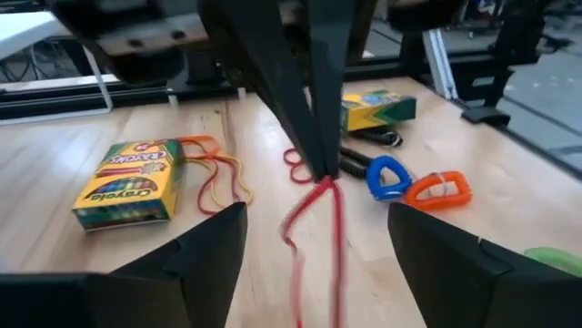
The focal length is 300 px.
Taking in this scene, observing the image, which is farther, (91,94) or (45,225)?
(91,94)

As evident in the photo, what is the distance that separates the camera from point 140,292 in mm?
46

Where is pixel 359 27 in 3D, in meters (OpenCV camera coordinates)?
(0.030, -0.063, 0.133)

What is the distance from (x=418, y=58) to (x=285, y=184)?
0.380 m

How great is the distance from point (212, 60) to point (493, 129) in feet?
1.349

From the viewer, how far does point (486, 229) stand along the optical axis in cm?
24.1

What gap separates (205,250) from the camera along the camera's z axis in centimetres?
7.1

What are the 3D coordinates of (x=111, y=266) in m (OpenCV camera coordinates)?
(-0.138, 0.076, 0.222)

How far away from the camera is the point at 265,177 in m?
0.307

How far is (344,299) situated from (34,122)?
0.501m

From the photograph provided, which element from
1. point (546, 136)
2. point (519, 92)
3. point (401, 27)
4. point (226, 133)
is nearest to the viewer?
point (401, 27)

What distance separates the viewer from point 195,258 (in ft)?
0.218

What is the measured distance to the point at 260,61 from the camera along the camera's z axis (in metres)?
0.112

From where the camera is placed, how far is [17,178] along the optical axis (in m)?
0.318

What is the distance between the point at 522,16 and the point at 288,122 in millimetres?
660

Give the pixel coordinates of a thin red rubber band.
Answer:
[339,230]

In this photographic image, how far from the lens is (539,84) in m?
2.619

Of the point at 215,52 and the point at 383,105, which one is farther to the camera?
the point at 383,105
